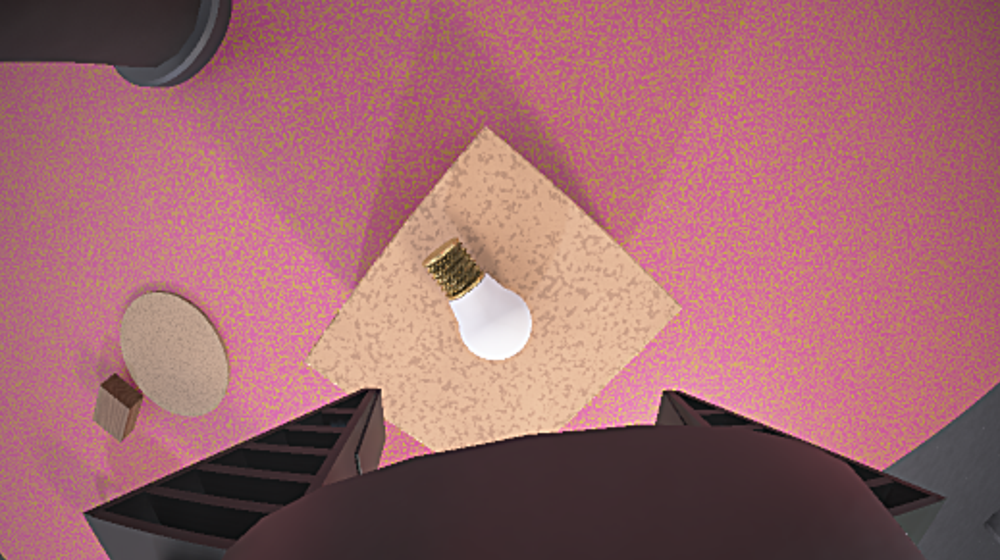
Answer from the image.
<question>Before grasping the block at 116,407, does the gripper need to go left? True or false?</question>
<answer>True.</answer>
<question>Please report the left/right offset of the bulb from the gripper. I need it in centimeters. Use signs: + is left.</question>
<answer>0.9</answer>
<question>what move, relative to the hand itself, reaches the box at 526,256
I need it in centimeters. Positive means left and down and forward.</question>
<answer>(-0.9, -0.9, 9.7)</answer>
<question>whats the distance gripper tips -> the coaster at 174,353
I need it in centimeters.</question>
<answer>30.5</answer>
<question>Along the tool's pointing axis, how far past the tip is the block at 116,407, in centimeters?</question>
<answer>16.4</answer>
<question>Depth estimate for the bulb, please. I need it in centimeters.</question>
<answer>16.6</answer>
